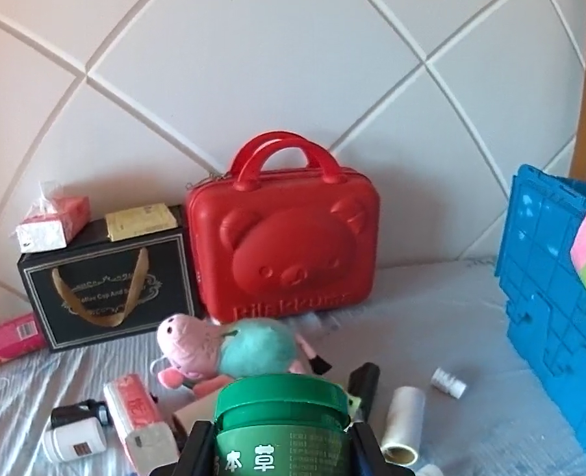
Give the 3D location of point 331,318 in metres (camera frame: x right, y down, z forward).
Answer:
(0.067, 0.140, 0.688)

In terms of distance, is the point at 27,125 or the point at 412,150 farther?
the point at 412,150

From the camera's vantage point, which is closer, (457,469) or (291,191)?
(457,469)

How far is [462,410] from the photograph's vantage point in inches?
19.36

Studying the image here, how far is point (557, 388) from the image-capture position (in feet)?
1.555

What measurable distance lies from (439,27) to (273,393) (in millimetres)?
805

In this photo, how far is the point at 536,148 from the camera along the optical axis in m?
0.853

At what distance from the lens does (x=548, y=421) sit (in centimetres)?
46.1

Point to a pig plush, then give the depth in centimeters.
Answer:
(227,343), 48.4 centimeters

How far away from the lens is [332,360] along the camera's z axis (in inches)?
23.29

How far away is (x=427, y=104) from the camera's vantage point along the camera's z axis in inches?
29.42

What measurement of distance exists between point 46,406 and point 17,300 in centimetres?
30.6

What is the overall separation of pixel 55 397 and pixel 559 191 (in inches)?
31.10

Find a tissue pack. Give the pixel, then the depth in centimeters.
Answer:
(139, 427), 33.8 centimeters

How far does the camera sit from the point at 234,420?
3.81 inches

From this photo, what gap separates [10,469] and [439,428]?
59.6cm

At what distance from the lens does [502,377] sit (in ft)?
1.800

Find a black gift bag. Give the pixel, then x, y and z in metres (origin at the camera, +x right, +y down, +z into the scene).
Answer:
[106,291], at (-0.298, 0.075, 0.590)

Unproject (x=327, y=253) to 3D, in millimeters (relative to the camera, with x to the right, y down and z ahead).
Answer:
(52, 24, 616)

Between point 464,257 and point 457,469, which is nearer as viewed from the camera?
point 457,469

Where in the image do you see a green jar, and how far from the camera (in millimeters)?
[282, 473], 83 millimeters

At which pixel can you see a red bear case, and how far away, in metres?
(285,255), 0.596 metres
